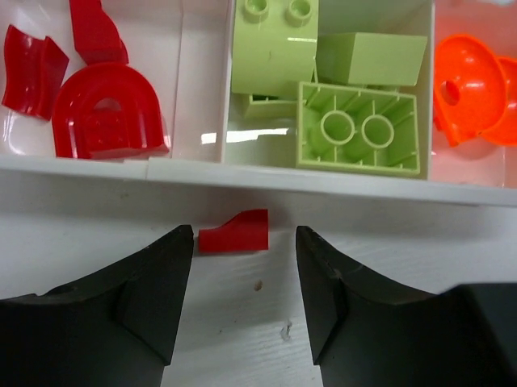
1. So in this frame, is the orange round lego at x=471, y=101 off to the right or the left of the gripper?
right
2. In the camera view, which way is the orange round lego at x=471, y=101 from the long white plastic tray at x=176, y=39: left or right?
right
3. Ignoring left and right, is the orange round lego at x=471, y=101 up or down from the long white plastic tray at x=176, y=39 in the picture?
down
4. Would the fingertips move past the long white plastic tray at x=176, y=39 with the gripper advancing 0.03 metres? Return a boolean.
false
